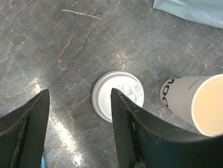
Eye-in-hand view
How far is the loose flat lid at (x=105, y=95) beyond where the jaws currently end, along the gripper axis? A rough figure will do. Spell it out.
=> nine centimetres
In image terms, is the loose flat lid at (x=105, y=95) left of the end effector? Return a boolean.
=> false
